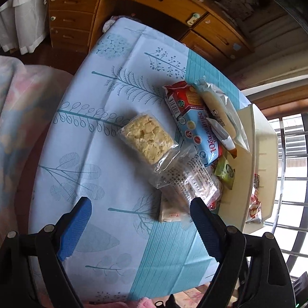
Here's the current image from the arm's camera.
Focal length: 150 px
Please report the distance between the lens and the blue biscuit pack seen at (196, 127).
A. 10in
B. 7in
A. 10in
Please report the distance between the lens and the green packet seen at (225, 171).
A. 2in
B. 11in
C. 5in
B. 11in
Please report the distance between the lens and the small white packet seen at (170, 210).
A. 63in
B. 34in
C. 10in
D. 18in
C. 10in
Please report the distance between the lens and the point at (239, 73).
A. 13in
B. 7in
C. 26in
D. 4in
C. 26in
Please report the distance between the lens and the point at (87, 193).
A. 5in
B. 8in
B. 8in
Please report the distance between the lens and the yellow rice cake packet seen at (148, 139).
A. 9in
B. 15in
A. 9in
